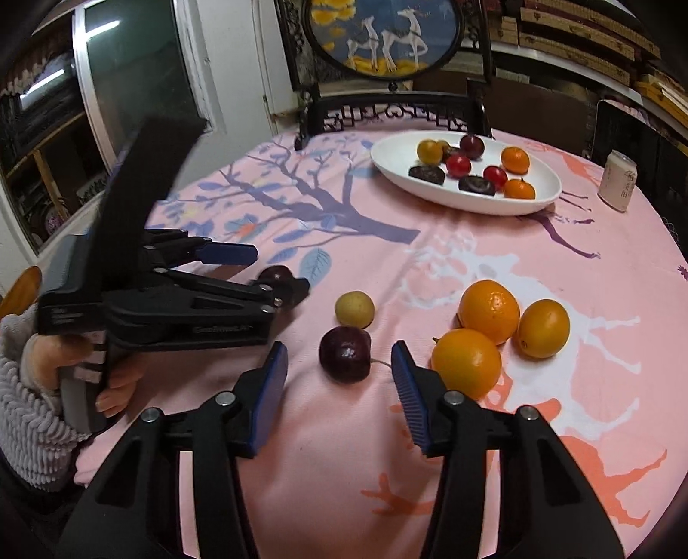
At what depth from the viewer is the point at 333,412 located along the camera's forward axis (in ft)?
0.434

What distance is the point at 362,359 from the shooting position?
12.2 centimetres

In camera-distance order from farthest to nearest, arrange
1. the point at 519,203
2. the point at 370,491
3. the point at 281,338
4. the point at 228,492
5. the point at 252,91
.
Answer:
the point at 252,91, the point at 519,203, the point at 281,338, the point at 370,491, the point at 228,492

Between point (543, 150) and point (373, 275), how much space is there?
0.528 m

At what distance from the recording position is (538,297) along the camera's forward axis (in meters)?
0.165

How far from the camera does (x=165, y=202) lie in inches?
15.49

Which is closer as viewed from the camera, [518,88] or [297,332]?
[297,332]

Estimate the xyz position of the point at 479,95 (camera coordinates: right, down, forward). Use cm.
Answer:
(27.5, -36.5, 37.2)

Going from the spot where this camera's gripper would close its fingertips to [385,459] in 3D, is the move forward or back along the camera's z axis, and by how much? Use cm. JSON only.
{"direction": "back", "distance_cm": 2.0}

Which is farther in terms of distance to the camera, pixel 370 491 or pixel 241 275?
pixel 241 275

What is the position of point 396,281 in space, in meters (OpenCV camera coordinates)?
(0.042, 0.000, 0.196)

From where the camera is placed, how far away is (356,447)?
0.116 metres

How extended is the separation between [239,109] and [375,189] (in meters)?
1.257

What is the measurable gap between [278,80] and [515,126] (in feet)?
4.049

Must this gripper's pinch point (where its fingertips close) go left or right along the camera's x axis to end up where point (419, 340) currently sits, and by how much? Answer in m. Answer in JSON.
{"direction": "right", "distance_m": 0.049}

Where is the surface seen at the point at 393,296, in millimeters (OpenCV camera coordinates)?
(38, 11, 186)

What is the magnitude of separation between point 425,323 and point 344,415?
0.260 ft

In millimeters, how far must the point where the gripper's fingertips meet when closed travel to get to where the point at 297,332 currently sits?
55

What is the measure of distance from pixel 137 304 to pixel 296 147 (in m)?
0.473

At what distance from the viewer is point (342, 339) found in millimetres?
127

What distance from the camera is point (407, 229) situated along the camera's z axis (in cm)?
23.9

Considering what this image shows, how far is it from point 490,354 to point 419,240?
13.4 cm

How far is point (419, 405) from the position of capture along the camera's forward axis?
7.7 centimetres

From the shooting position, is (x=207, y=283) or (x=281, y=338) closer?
(x=207, y=283)

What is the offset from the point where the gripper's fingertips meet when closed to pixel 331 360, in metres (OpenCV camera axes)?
(-0.005, 0.002, -0.006)

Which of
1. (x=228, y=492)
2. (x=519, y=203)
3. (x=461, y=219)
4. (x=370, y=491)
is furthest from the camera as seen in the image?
(x=461, y=219)

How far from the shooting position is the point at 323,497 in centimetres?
9.7
